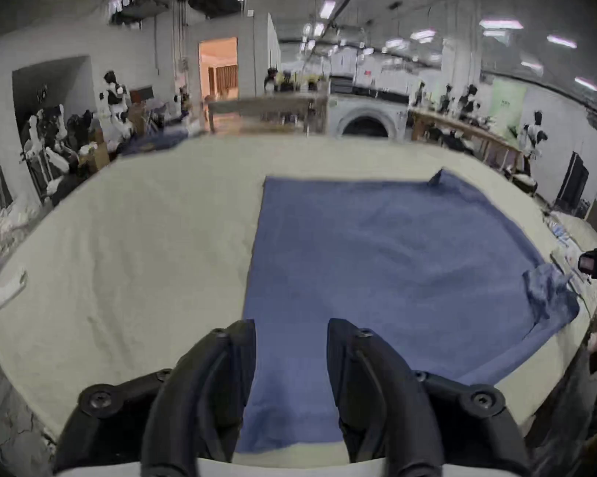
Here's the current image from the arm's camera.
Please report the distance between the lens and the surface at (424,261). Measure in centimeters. 31 centimeters
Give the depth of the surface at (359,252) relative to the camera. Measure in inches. 13 inches
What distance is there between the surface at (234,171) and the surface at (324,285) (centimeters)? 45 centimeters
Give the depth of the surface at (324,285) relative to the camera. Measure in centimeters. 28 centimeters
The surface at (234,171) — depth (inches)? 23 inches
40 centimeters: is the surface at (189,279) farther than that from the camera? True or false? False
